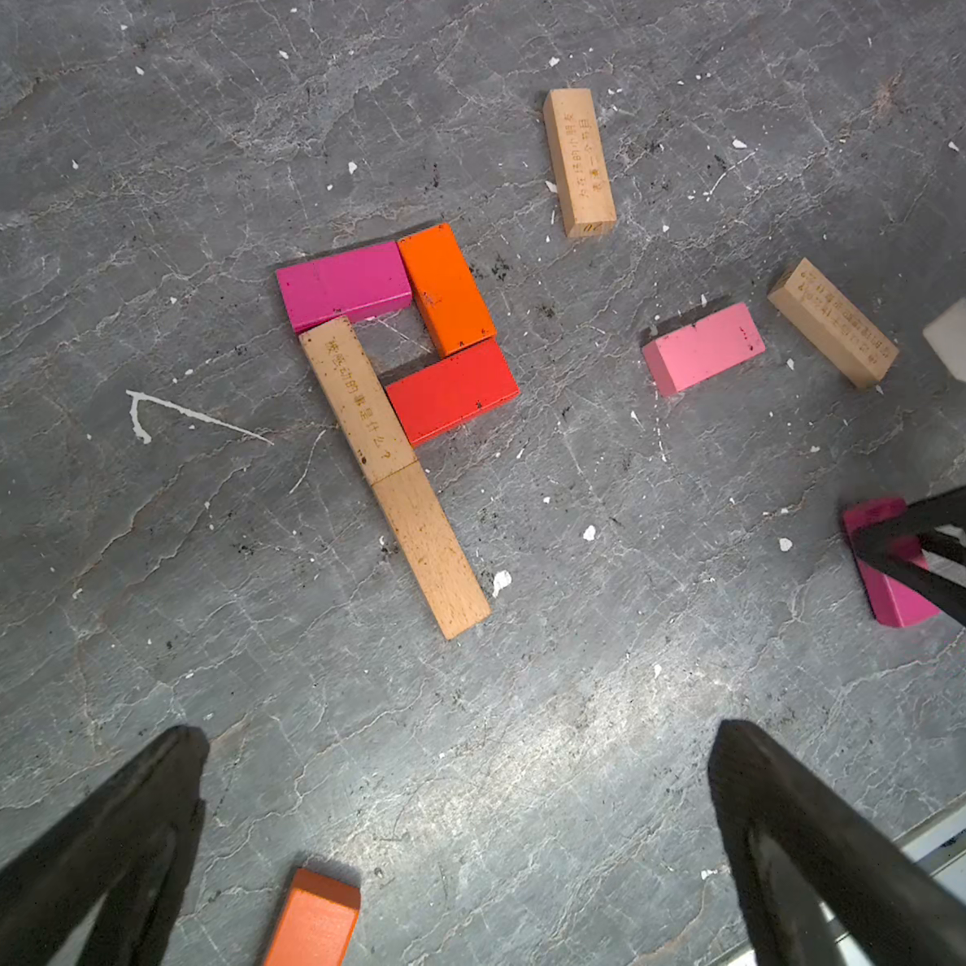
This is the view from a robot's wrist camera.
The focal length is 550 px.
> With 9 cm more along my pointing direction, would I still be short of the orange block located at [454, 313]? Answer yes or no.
Yes.
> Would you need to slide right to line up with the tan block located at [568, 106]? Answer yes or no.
Yes.
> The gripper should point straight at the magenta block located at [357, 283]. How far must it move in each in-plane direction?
Left by 5.0 cm / up by 3.9 cm.
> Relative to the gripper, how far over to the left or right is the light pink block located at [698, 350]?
Right by 12.6 cm.
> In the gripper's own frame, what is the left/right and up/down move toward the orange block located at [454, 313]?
Left by 0.3 cm / up by 2.6 cm.
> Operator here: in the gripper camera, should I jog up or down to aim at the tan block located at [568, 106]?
Up.
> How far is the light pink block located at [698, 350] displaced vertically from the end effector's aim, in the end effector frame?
Up by 0.5 cm.
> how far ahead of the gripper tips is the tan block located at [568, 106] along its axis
Approximately 28.7 cm.
